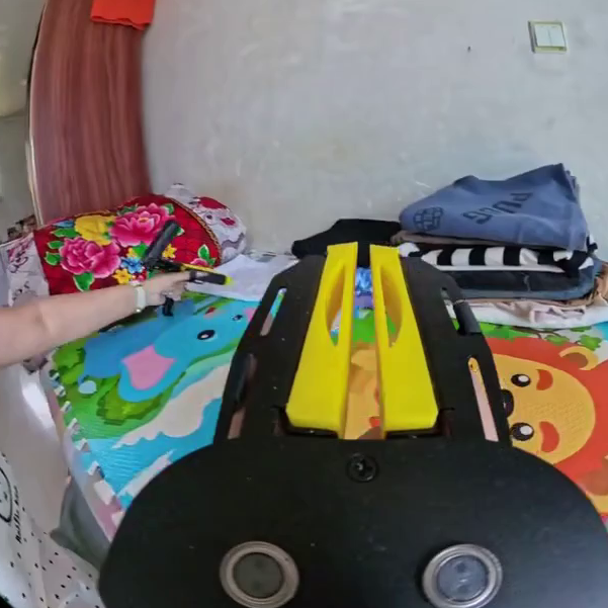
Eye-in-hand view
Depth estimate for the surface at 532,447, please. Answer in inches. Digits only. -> 9.8
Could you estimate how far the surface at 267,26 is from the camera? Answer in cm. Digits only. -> 79.9
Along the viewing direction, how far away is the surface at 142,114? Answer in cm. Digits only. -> 138.9
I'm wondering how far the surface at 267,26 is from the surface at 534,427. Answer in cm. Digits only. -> 145.0
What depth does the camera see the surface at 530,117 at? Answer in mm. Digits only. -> 510
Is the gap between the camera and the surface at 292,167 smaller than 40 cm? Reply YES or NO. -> NO
